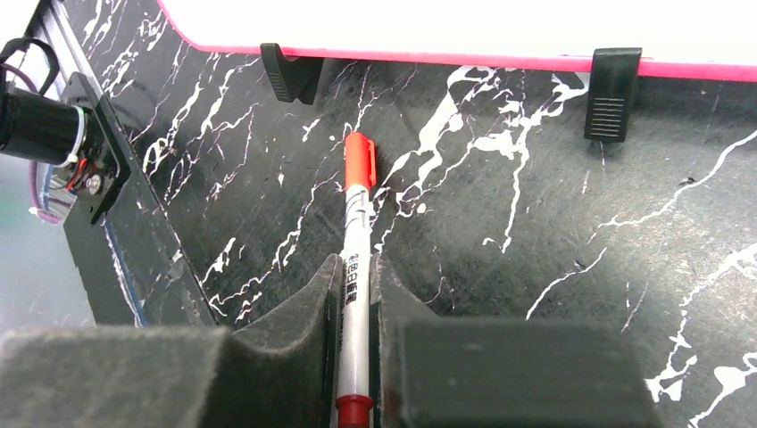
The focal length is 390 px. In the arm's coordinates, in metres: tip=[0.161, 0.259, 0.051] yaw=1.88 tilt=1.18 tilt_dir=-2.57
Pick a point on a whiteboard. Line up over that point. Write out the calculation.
Whiteboard: at (694, 36)
Where the gripper would land: (358, 263)
Gap right in the picture ~ 0.113 m
Gap up in the picture ~ 0.058 m
Picture right, in the arm's axes = (cos(yaw), sin(yaw)) = (cos(1.88), sin(1.88)) = (-0.304, 0.953)
Picture up, in the arm's axes = (-sin(yaw), cos(yaw)) = (-0.953, -0.304)
Move = gap right * picture right + gap up * picture up = 0.113 * (-0.304, 0.953) + 0.058 * (-0.953, -0.304) = (-0.090, 0.090) m
New position = tip + move = (0.161, 0.259) + (-0.090, 0.090) = (0.071, 0.349) m
Length of the move = sqrt((-0.090)**2 + 0.090**2) = 0.127 m
Already lined up (within 0.02 m)? 0.127 >= 0.02, so no
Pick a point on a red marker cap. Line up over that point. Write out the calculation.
Red marker cap: at (361, 147)
Where the gripper would land: (358, 263)
Gap right in the picture ~ -0.015 m
Gap up in the picture ~ 0.061 m
Picture right, in the arm's axes = (cos(yaw), sin(yaw)) = (cos(1.88), sin(1.88)) = (-0.304, 0.953)
Picture up, in the arm's axes = (-sin(yaw), cos(yaw)) = (-0.953, -0.304)
Move = gap right * picture right + gap up * picture up = -0.015 * (-0.304, 0.953) + 0.061 * (-0.953, -0.304) = (-0.054, -0.033) m
New position = tip + move = (0.161, 0.259) + (-0.054, -0.033) = (0.107, 0.226) m
Length of the move = sqrt((-0.054)**2 + (-0.033)**2) = 0.063 m
Already lined up (within 0.02 m)? 0.063 >= 0.02, so no
